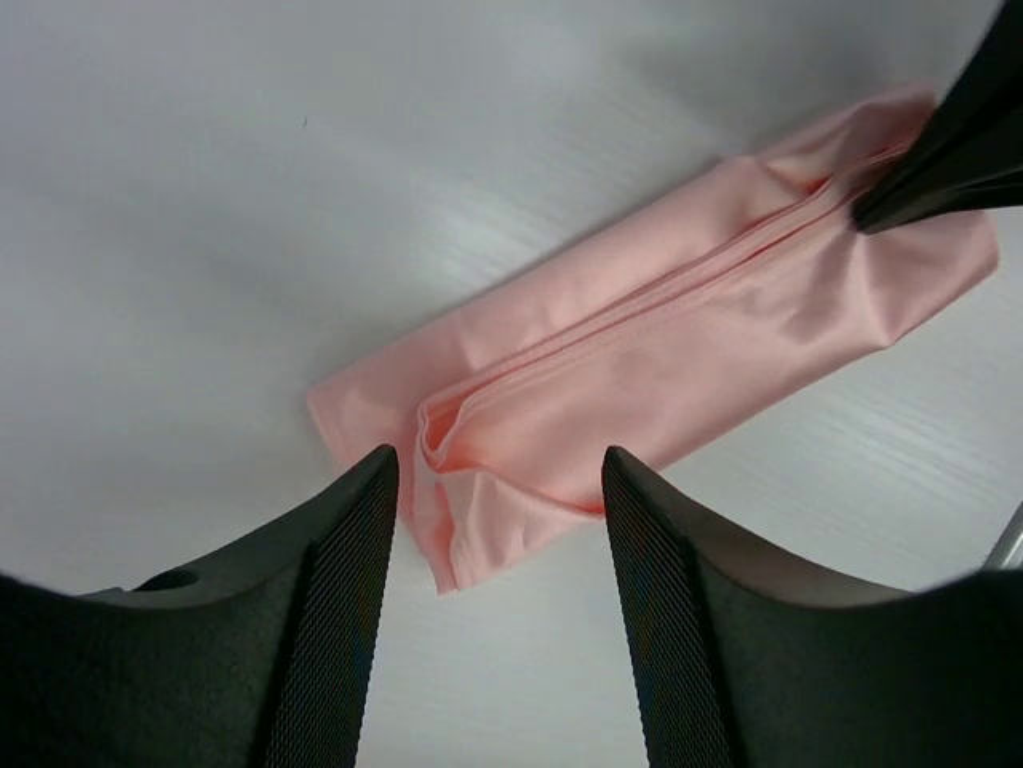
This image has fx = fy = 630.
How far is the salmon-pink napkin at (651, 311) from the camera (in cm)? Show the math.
True size ≈ 9.7 cm
Edges: (607, 229), (719, 436)
Size in pixels = √((719 − 607)² + (436 − 229)²) = 235 px
Depth = focal length × true size / size in pixels = 630 × 9.7 / 235 = 26.0 cm
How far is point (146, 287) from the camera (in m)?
0.212
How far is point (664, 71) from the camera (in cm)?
22.7
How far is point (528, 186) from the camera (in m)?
0.227
